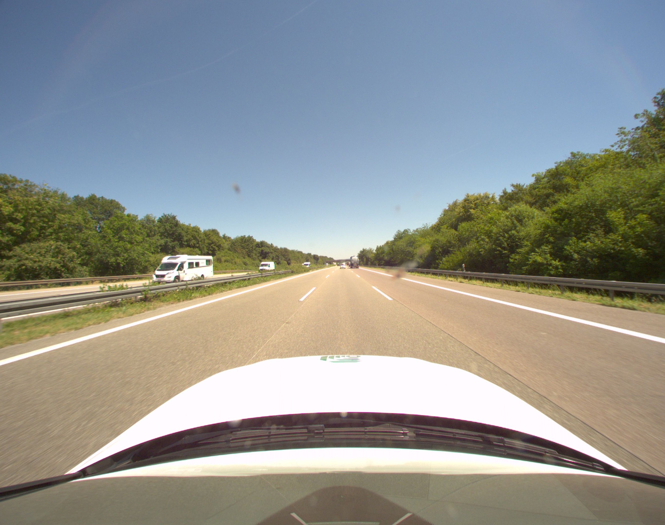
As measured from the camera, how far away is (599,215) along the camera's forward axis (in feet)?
52.5

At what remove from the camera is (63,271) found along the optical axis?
31086 mm

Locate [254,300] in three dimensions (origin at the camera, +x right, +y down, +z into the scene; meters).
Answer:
(-3.55, 1.68, 10.70)

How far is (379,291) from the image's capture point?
13.5 meters

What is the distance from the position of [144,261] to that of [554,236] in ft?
159

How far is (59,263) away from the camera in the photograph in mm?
30356

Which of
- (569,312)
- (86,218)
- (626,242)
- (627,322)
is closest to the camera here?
(627,322)

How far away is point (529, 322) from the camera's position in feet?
19.9

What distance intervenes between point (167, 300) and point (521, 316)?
1290 centimetres

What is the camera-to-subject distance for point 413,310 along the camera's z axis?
7912 millimetres

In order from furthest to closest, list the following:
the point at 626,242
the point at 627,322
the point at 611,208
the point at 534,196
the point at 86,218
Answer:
the point at 86,218
the point at 534,196
the point at 611,208
the point at 626,242
the point at 627,322

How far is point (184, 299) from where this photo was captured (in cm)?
1132

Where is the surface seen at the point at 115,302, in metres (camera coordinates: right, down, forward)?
(-8.06, 1.49, 9.05)

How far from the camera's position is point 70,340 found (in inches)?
208

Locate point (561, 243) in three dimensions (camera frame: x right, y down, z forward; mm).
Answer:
(14565, -1127, 16164)

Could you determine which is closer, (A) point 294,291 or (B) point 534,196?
(A) point 294,291

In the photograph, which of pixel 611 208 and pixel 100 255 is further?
pixel 100 255

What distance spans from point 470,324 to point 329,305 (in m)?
4.64

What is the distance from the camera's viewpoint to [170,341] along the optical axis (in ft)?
16.5

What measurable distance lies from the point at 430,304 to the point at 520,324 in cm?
321

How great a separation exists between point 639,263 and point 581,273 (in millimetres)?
3141

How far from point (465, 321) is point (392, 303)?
127 inches

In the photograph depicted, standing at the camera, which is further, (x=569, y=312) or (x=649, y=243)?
(x=649, y=243)
